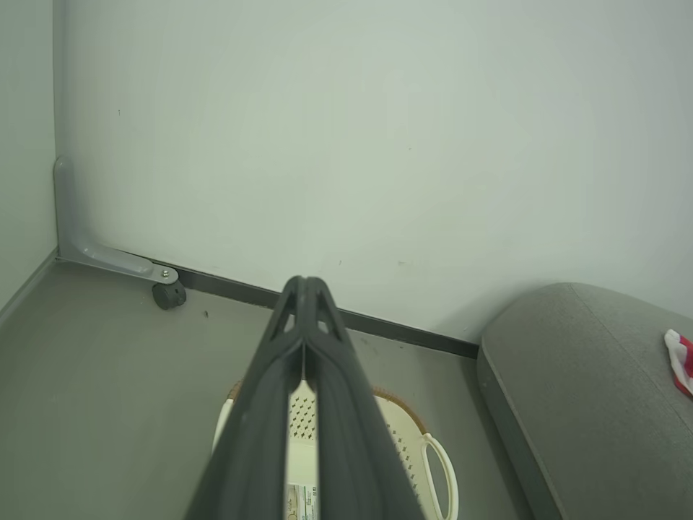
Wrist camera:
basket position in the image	[411, 440]
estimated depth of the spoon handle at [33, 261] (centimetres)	Not in frame
